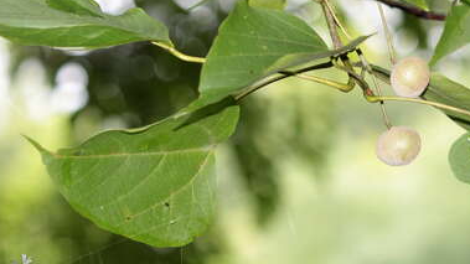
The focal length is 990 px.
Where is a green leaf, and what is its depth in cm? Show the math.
Pixel: (146, 175)
Endpoints: (65, 195), (233, 130)
Apparent span = √((233 − 65)² + (195 − 130)²) = 180 px
True span ≈ 10.1 cm
Depth = focal length × true span ÷ apparent span = 990 × 10.1 ÷ 180 = 55.5 cm
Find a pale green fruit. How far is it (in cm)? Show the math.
Pixel: (398, 146)
Endpoints: (376, 154), (419, 138)
Apparent span = √((419 − 376)² + (154 − 138)²) = 46 px
True span ≈ 2.6 cm
Depth = focal length × true span ÷ apparent span = 990 × 2.6 ÷ 46 = 56.0 cm
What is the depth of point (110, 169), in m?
0.547
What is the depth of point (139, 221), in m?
0.545
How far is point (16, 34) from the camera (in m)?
0.500
